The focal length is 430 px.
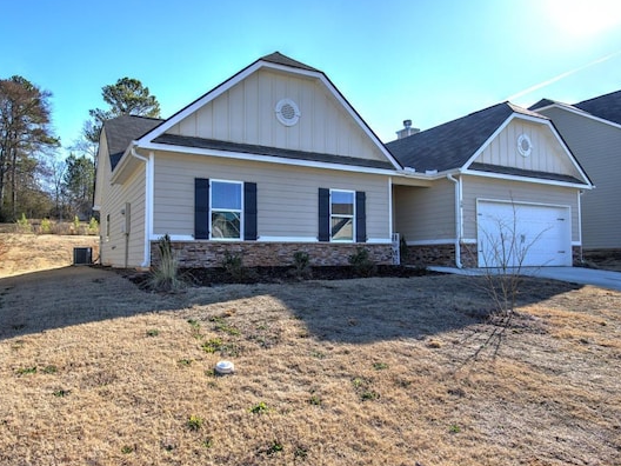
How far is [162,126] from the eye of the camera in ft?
30.3

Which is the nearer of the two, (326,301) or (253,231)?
(326,301)

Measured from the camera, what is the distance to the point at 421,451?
2909mm

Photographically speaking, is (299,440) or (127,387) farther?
(127,387)

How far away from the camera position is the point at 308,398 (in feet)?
11.5

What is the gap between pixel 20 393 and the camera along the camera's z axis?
324 cm

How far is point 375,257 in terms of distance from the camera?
1201 centimetres

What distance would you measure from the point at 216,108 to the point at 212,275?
4.08m

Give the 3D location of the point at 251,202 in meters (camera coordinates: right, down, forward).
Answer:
(-1.42, -0.71, 10.14)

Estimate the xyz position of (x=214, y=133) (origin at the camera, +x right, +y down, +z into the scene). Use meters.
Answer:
(-2.26, -2.34, 10.04)

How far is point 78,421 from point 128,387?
22.3 inches

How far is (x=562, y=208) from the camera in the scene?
15109 millimetres

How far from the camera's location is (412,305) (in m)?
6.69

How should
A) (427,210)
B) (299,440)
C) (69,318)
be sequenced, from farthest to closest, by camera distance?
(427,210), (69,318), (299,440)

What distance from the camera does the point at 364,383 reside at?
385 cm

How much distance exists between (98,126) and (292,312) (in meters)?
32.7

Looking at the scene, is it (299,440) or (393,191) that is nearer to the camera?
(299,440)

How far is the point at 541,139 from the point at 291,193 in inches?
376

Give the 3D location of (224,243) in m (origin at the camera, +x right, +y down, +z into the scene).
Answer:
(-1.99, 0.23, 9.75)

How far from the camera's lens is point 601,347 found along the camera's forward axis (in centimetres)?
530

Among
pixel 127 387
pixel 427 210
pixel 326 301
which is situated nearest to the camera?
pixel 127 387

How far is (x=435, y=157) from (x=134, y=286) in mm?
10828

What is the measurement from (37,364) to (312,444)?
8.87 ft
